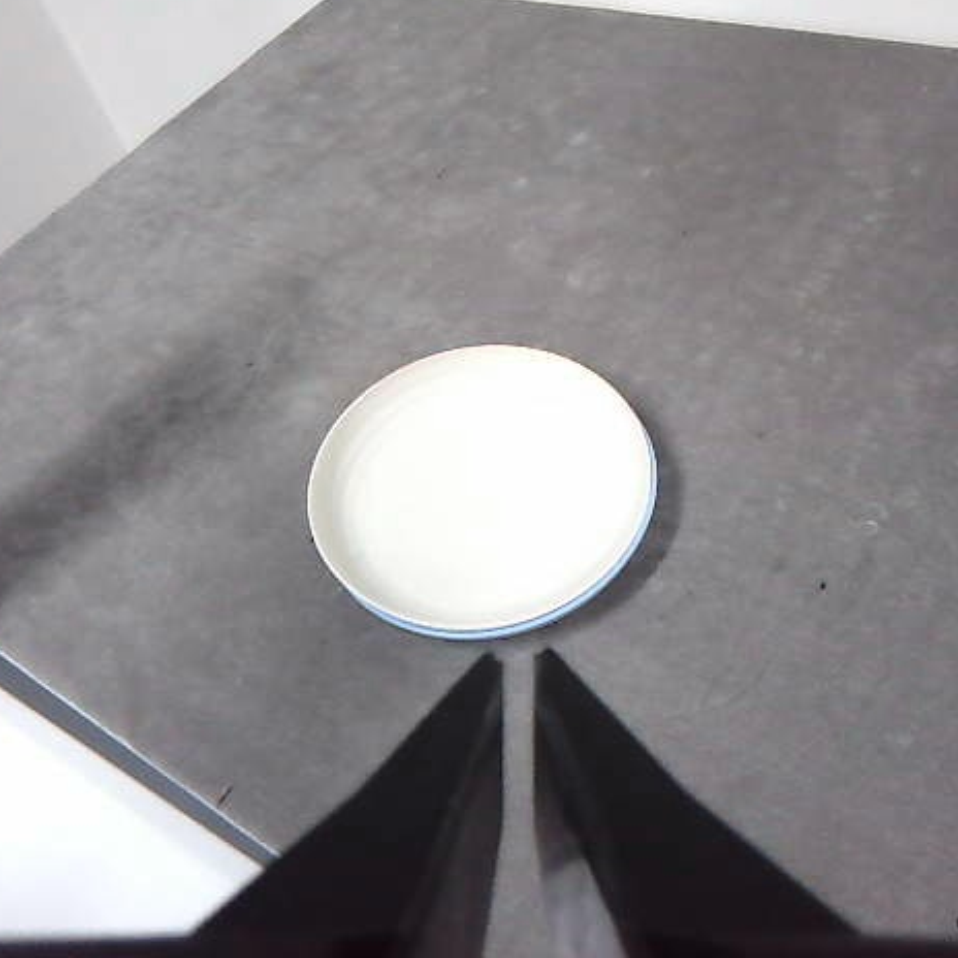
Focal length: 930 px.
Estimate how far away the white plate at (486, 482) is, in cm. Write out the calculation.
True size ≈ 19.9 cm
Opposite edges: (342, 584), (621, 398)
Size in pixels = √((621 - 342)² + (584 - 398)²) = 335 px
Distance from the camera = focal length · true size / size in pixels = 930 · 19.9 / 335 = 55.2 cm
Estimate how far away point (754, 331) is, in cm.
61.0
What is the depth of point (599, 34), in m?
0.875
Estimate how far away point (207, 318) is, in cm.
72.5
